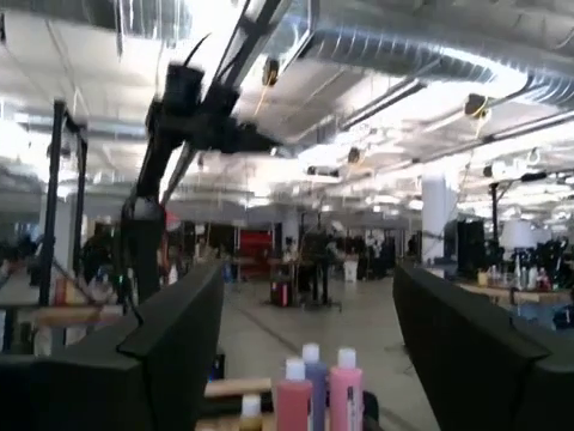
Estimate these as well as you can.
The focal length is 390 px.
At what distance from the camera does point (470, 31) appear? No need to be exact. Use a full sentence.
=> Point (470, 31) sits 288 cm from the camera.
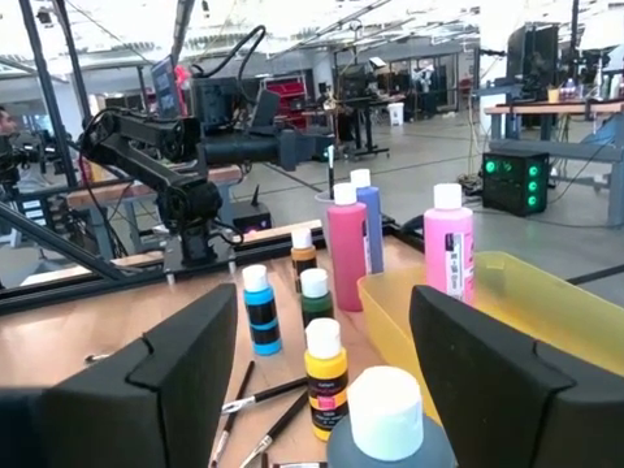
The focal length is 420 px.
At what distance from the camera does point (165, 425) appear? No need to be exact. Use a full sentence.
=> Point (165, 425) sits 6 cm from the camera.
